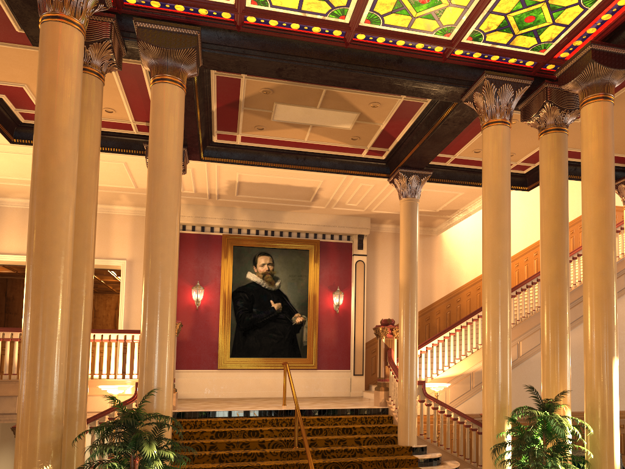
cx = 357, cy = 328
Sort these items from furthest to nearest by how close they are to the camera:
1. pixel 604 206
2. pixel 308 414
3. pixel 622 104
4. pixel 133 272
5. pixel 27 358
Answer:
pixel 133 272, pixel 308 414, pixel 622 104, pixel 604 206, pixel 27 358

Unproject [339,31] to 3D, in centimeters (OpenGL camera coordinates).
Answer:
(-22, 343, -611)

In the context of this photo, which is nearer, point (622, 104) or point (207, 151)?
point (622, 104)

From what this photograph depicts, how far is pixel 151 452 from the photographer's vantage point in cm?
448

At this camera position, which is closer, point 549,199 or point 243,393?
point 549,199

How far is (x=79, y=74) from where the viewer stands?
4743 mm

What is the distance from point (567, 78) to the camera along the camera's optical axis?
6.23m

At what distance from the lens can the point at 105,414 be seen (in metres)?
8.27

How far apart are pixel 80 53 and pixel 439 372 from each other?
8.32 m

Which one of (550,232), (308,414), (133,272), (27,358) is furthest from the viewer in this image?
(133,272)

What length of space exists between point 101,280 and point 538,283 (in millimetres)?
11871

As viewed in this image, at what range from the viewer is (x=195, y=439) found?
899 centimetres

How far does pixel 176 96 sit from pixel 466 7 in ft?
10.6

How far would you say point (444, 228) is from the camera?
14894mm

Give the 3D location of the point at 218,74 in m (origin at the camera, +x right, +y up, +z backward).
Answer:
(-1.84, 3.36, -7.01)

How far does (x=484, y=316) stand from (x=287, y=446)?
14.1ft

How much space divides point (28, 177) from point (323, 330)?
7502 mm

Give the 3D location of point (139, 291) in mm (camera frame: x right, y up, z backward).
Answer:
(-5394, 939, -13291)

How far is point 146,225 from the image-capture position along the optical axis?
555cm

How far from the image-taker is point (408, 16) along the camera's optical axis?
5852mm

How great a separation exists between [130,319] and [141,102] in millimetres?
6643

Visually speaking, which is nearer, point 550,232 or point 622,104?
point 550,232

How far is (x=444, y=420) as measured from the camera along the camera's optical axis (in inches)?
434
